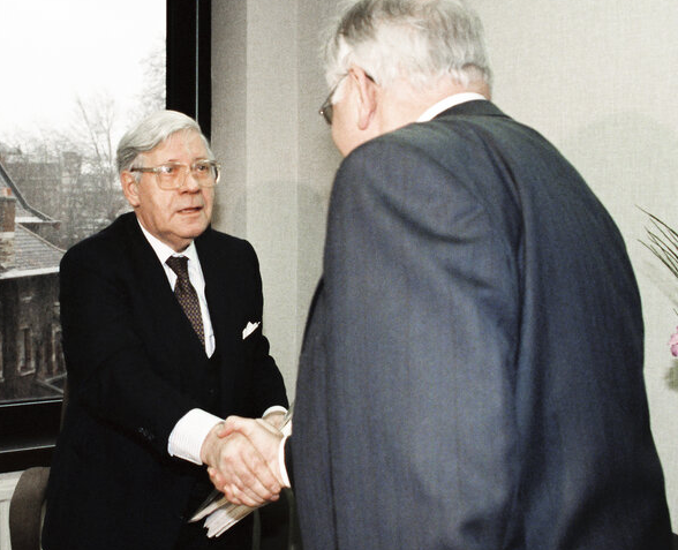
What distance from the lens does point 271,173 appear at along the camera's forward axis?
9.31 feet

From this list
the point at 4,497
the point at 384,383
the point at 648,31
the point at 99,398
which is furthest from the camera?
the point at 4,497

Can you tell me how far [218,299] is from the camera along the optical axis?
1.90m

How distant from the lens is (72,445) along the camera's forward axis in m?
1.79

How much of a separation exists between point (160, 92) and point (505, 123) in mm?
2320

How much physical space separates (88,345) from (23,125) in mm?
1324

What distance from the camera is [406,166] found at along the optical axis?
785mm

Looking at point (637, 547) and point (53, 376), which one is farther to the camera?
point (53, 376)

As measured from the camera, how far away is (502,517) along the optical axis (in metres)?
0.74

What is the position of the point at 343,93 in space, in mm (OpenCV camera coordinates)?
(6, -276, 1057)

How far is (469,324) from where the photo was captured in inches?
28.9

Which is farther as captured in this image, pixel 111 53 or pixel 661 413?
pixel 111 53

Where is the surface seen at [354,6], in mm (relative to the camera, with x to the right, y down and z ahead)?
(23, -401, 1036)

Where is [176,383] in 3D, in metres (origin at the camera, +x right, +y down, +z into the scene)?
(-0.41, 0.27, 1.75)

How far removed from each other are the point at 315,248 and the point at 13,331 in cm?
120

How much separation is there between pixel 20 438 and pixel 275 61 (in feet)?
5.76

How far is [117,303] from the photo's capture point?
5.70 ft

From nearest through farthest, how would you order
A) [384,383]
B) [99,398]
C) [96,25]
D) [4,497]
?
[384,383], [99,398], [4,497], [96,25]

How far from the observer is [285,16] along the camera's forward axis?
2.82 meters

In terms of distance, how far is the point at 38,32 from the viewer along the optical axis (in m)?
2.67

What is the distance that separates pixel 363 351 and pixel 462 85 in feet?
1.40

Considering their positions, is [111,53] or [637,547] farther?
[111,53]

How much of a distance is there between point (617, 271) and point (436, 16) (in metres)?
0.42
